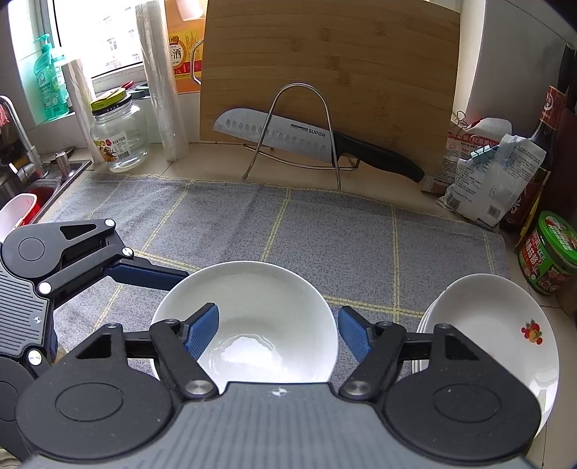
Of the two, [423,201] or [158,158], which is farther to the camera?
[158,158]

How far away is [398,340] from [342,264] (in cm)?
21.0

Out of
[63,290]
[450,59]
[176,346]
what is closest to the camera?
[176,346]

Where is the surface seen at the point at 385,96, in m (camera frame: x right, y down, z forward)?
(0.137, -0.192, 0.283)

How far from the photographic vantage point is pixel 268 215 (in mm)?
339

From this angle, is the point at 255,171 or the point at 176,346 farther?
the point at 255,171

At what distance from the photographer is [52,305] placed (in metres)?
0.094

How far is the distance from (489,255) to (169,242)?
424mm

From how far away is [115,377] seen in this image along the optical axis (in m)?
0.050

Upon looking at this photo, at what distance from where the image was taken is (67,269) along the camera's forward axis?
4.30 inches

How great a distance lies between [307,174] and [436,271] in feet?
0.765

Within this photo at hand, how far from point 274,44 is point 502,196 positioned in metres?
0.375

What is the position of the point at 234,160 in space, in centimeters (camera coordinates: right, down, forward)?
(-7.6, -14.7, 43.5)

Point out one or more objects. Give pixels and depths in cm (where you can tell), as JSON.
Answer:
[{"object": "glass jar", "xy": [119, 133]}, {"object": "sink", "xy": [44, 182]}, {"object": "bamboo cutting board", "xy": [325, 71], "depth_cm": 28.6}, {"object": "wire stand", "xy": [329, 115]}, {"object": "dark bottle", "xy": [548, 144]}, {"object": "worktop", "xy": [216, 158], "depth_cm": 44.2}]

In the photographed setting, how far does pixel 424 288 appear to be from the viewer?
261 millimetres

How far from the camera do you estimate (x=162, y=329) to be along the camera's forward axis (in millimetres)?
86

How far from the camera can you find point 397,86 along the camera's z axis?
27.2 cm

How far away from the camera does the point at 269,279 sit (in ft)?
0.511
